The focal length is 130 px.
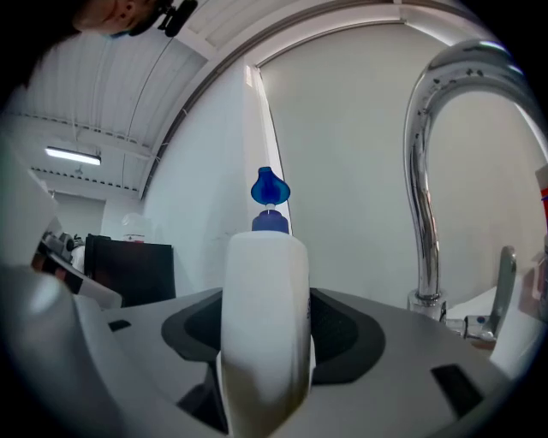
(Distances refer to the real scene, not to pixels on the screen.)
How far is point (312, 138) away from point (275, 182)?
0.41 m

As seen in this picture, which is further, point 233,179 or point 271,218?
point 233,179

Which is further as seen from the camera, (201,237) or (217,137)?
(217,137)

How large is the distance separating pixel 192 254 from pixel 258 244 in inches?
17.08

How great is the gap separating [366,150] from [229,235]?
44.0 centimetres

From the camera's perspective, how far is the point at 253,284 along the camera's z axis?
0.257 ft

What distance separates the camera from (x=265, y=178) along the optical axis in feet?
0.37

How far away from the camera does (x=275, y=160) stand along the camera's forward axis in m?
0.45

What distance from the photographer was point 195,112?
0.90 metres

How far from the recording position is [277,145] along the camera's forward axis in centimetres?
47.5

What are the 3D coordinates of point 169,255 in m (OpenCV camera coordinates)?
(-0.496, 0.159, 0.516)

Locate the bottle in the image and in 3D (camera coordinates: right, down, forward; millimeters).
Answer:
(267, 316), at (-4, 60, 71)

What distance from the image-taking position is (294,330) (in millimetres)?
72

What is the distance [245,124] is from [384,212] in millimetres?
479

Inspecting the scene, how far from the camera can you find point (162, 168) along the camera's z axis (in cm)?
126.4

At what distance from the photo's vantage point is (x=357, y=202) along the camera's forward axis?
30.2 centimetres

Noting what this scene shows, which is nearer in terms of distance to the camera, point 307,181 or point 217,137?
point 307,181

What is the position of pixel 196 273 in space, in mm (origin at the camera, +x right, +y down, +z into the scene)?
(-253, 168, 375)
